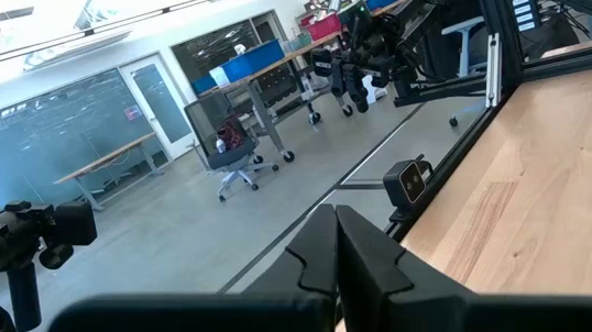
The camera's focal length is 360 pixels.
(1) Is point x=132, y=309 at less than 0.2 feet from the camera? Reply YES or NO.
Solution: YES
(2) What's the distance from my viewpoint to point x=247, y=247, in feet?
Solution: It's about 8.2 feet away.
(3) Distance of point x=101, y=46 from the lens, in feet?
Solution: Somewhere near 16.1 feet.
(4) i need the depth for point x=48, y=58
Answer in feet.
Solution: 14.9 feet, roughly.
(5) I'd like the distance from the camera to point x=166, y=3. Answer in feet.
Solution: Somewhere near 16.6 feet.
